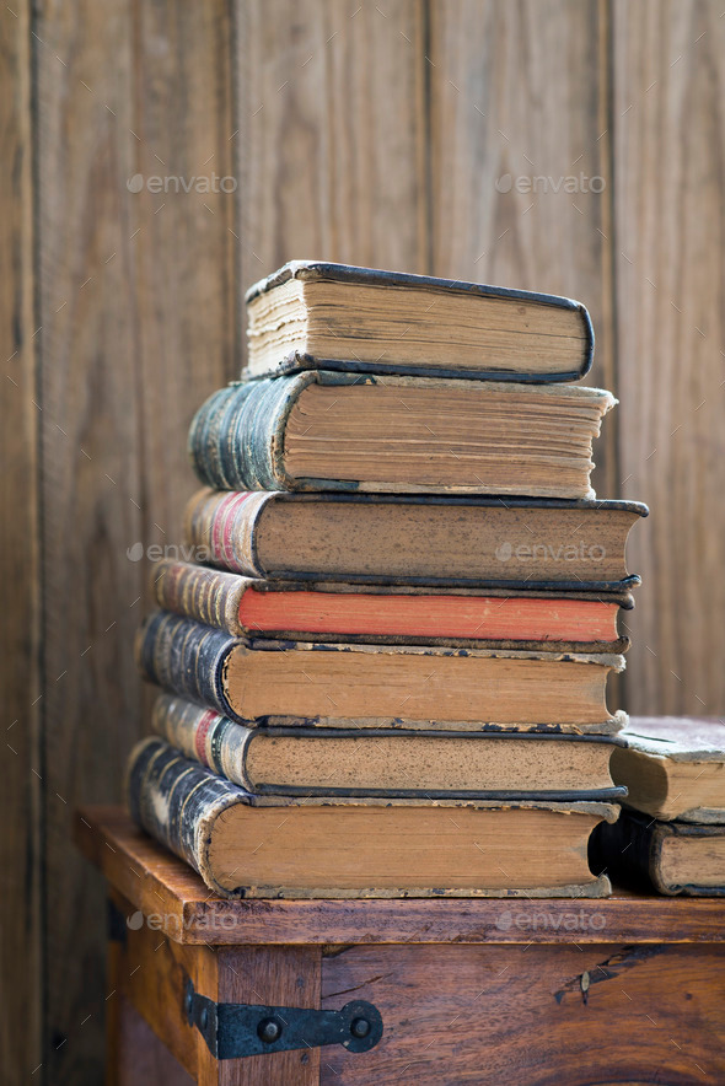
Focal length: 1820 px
Please tell me the depth of the black metal bracket at [278, 1026] as seen from the camera. Answer: 24.9 inches
Does the bottom book of stack at [363, 835] appear deeper in the image than pixel [137, 320]? Answer yes or no. Answer: no
The top book of stack at [411, 327] — depth? Answer: 25.6 inches
Which one is more distant from the lens: pixel [125, 332] or the stack of books at [393, 601]? Answer: pixel [125, 332]
The black metal bracket at [278, 1026] to the bottom book of stack at [363, 835], how far? Answer: 2.8 inches
